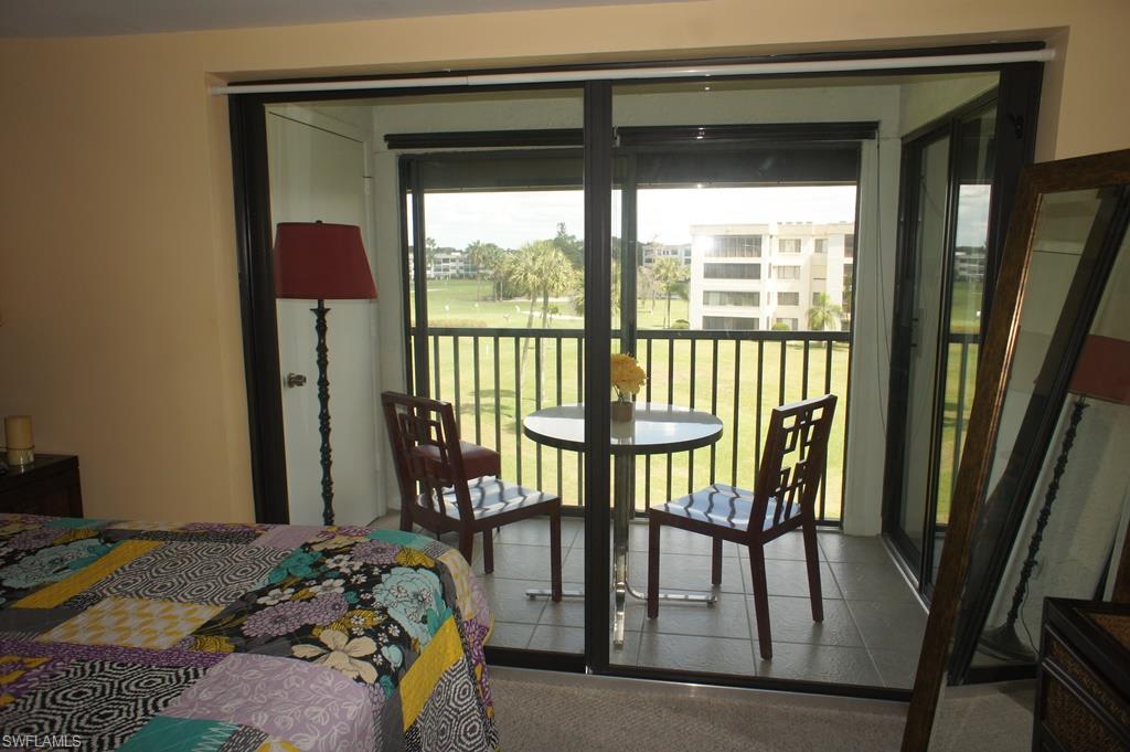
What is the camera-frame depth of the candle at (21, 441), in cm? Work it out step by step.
Edges: (17, 415), (21, 467)
True size across the line of sight ≈ 17.9 cm
Size in the image = √((21 − 17)² + (467 − 415)²) = 52 px
Focal length ≈ 750 px
Distance = focal length × true size / size in the image = 750 × 17.9 / 52 = 258.2 cm
